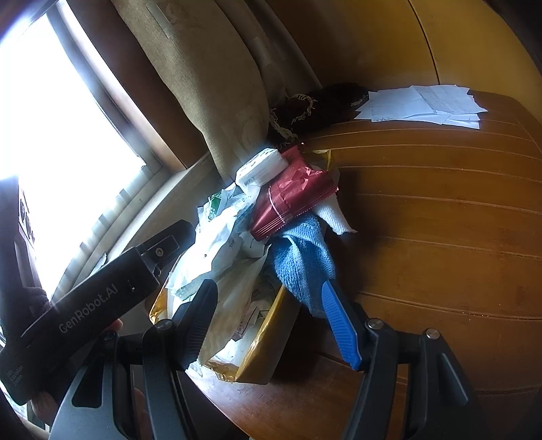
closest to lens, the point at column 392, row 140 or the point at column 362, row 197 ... The point at column 362, row 197
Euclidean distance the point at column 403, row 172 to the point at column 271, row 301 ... 9.3 inches
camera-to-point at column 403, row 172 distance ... 9.3 inches
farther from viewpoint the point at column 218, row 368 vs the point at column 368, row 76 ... The point at column 368, row 76
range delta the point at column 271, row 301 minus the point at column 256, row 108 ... -8.4 inches
